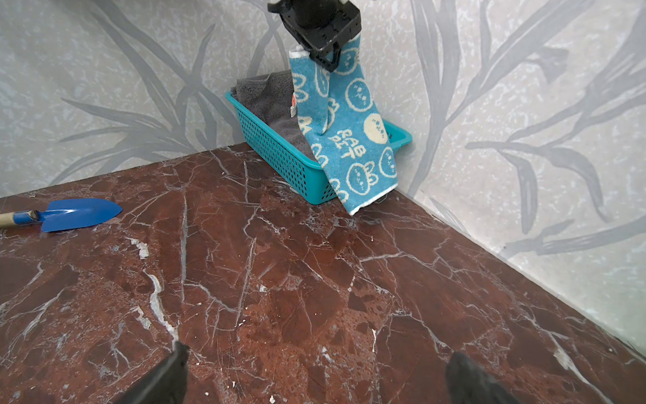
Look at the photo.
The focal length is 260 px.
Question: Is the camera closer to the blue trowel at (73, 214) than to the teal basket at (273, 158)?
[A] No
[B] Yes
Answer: B

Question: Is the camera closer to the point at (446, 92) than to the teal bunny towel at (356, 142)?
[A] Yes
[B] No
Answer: B

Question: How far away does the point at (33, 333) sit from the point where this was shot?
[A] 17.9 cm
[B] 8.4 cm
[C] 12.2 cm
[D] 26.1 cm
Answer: D

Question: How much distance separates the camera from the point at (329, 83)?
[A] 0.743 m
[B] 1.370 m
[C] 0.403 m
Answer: C

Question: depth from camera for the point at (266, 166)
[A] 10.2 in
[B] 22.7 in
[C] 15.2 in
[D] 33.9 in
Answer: B

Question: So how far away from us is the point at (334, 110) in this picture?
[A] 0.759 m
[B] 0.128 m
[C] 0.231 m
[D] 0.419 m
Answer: D

